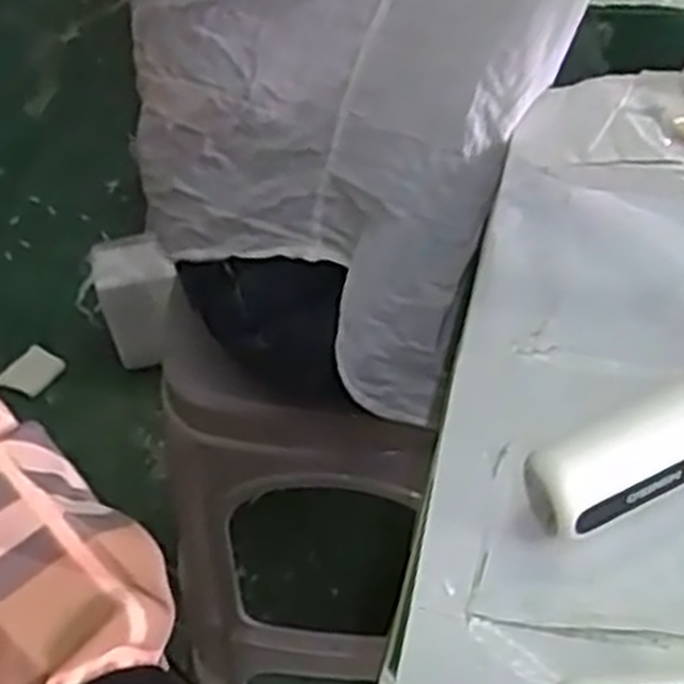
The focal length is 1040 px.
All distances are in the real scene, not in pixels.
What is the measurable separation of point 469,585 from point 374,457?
436 mm

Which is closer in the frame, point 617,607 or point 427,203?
point 617,607

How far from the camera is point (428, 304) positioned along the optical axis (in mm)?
579

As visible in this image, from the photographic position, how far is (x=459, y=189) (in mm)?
539

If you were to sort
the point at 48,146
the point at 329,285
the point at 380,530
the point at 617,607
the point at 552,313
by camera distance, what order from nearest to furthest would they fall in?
1. the point at 617,607
2. the point at 552,313
3. the point at 329,285
4. the point at 380,530
5. the point at 48,146

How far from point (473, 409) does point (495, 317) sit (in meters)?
0.044

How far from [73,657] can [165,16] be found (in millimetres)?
413

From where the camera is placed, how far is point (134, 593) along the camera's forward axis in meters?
0.302

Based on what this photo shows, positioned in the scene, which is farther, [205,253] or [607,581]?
[205,253]

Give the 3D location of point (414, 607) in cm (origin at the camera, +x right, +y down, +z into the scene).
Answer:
(2.5, 9.3, 35.8)

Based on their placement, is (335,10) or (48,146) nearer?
(335,10)

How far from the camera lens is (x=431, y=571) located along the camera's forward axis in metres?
0.367

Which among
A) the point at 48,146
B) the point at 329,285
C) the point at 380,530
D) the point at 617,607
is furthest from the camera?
the point at 48,146

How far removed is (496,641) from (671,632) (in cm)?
5.9

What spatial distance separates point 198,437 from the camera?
2.660 feet

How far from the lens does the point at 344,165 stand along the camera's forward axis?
0.588m

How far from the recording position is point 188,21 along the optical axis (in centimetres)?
58.8

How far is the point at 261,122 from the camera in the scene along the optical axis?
60.2cm

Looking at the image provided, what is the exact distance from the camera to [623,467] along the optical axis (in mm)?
349

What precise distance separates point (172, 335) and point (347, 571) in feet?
1.214

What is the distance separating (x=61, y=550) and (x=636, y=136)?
1.178 feet

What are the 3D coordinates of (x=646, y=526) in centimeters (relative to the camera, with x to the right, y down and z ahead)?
(10.9, 6.6, 36.4)

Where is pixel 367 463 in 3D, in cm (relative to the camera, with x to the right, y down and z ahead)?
(2.0, 9.4, 79.7)
